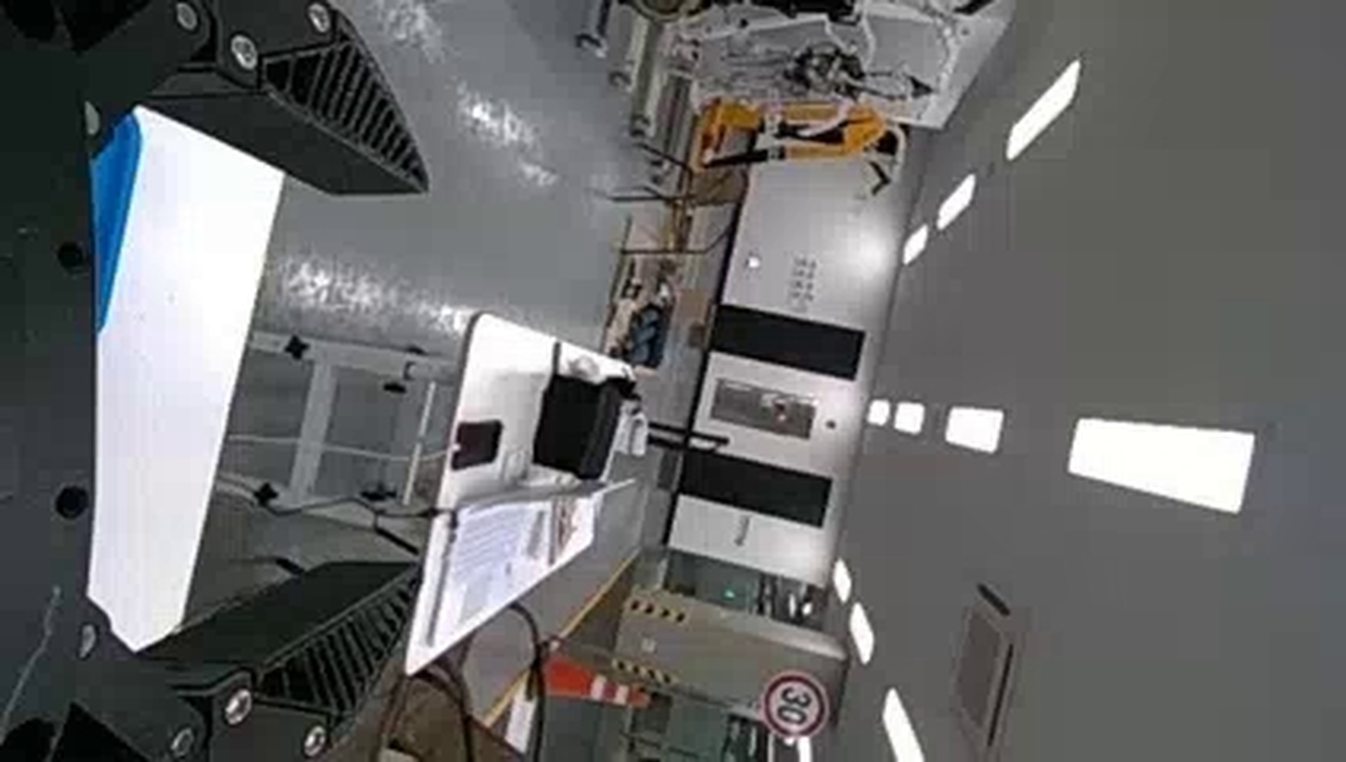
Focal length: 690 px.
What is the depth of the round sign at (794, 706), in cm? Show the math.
Real span ≈ 42.2 cm
Edge pixels: (763, 706), (826, 706)
Span in the image = 826 - 763 = 63 px
Depth = focal length · real span / span in the image = 690 · 42.2 / 63 = 462.2 cm
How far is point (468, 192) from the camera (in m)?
2.386
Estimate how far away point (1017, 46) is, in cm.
628.0
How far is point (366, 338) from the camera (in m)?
1.985
